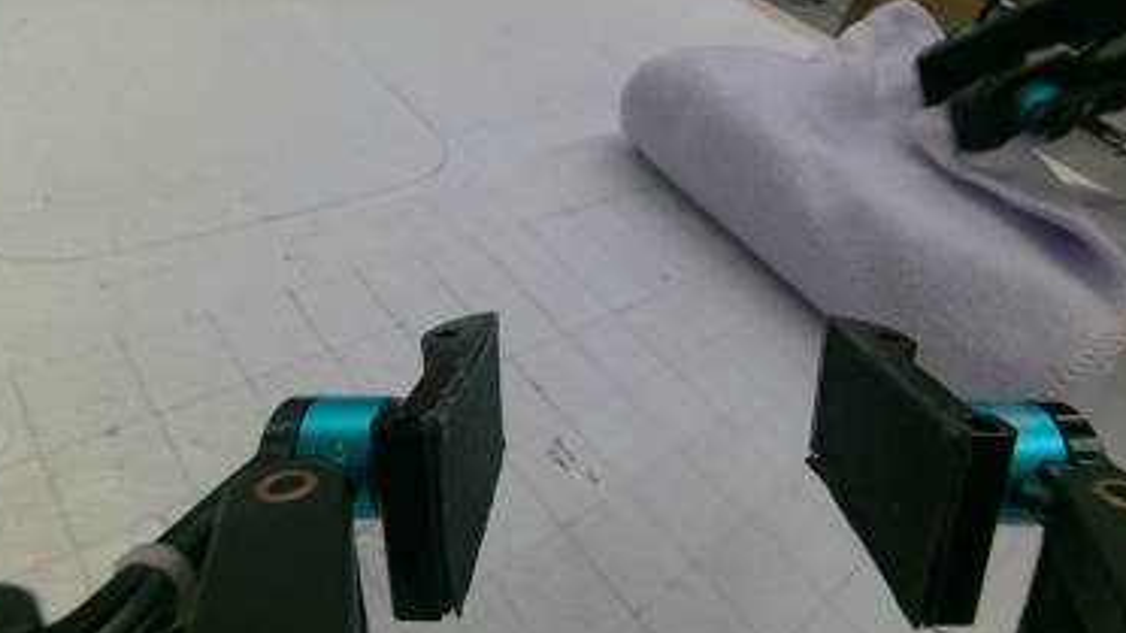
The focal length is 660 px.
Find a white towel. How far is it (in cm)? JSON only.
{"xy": [933, 240], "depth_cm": 19.6}
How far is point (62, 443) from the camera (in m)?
0.132
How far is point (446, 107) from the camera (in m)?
0.269
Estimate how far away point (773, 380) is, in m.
0.199
